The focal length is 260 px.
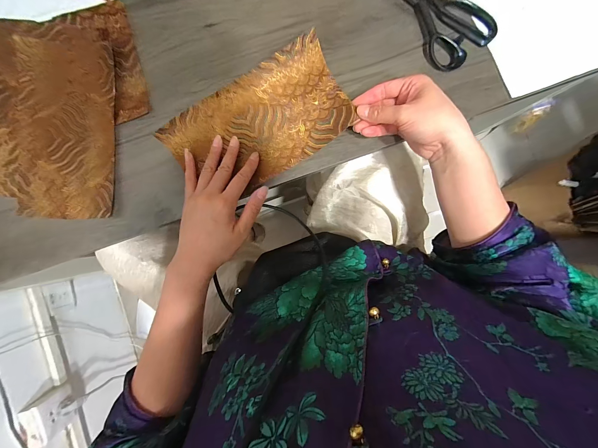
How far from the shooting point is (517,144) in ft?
3.567

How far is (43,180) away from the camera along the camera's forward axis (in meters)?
0.350

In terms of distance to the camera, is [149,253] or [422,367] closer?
[422,367]

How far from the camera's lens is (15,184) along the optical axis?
0.351 metres

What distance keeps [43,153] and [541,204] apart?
132.2 cm

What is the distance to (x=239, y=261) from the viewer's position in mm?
476

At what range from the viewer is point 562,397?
161 mm

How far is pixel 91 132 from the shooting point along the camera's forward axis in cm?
34.9

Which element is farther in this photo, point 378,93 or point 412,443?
point 378,93

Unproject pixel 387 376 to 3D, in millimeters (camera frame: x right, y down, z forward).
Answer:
(64, 110, 188)

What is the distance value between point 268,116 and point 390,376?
32.5 cm

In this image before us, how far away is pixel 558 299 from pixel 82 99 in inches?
24.72

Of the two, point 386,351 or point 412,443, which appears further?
point 386,351

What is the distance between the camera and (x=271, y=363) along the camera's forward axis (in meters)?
0.226

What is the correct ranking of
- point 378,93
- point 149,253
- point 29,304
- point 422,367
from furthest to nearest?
point 29,304 > point 149,253 > point 378,93 > point 422,367

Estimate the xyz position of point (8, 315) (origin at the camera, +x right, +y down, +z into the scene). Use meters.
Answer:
(-0.713, 0.226, 0.636)

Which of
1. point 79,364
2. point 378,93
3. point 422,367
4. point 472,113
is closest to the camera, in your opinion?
point 422,367

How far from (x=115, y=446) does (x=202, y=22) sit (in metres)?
0.528

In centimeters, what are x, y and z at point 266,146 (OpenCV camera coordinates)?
(-4.4, -10.6, 35.5)

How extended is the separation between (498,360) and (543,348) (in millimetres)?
33

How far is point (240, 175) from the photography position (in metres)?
0.326

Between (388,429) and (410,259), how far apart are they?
0.182 metres

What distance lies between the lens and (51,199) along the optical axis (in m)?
0.348
